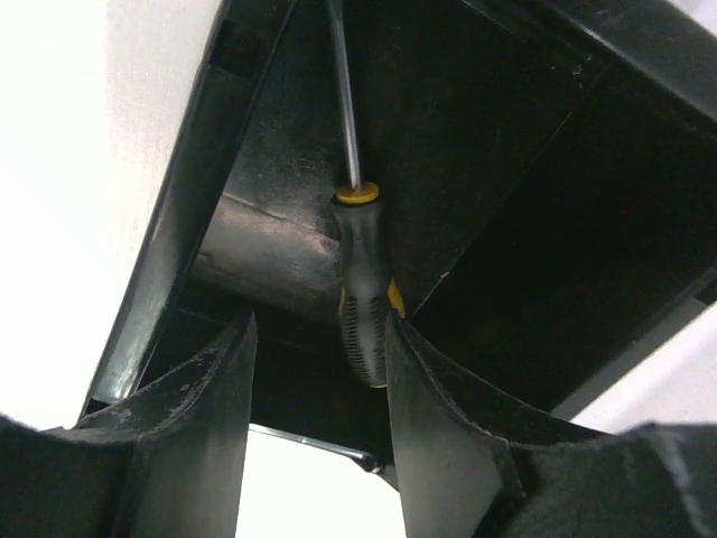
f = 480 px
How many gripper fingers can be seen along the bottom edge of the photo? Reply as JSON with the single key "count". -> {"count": 2}
From where the camera stands, is the surface at (399,396) or the surface at (217,365) closer? -> From the camera's viewpoint, the closer of the surface at (399,396) and the surface at (217,365) is the surface at (217,365).
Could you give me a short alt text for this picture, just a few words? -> Gripper above screwdriver in black container
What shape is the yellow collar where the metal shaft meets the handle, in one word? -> Round
How long would a straight line from the surface at (214,288) to the surface at (82,354) be in mm? Roughly is fine. -> The actual distance between the surface at (214,288) and the surface at (82,354) is close to 73 mm.
Report the point-to-point distance between the surface at (361,111) and the bin @ (174,224). Answer in mm. Roughly is fine. -> The straight-line distance between the surface at (361,111) and the bin @ (174,224) is 91 mm.
